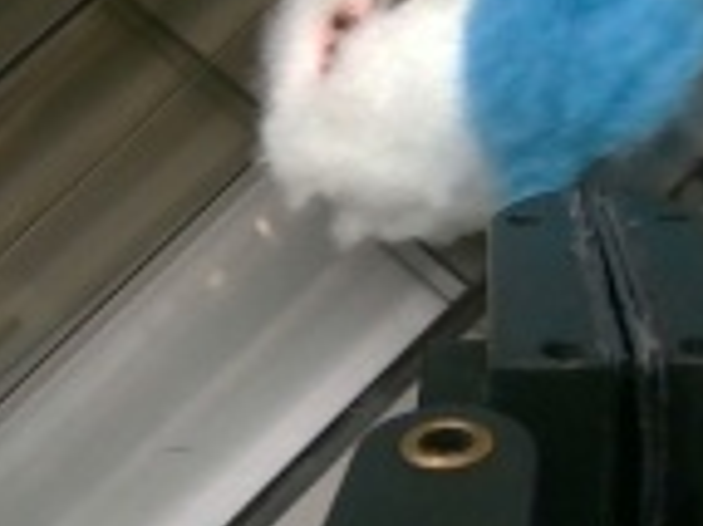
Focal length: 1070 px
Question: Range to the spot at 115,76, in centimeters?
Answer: 15 cm

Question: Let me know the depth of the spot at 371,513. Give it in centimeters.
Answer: 7 cm

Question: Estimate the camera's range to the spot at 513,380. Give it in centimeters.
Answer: 8 cm

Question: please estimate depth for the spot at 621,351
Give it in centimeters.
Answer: 8 cm

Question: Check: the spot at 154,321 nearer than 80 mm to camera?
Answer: No

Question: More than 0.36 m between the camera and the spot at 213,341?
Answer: No

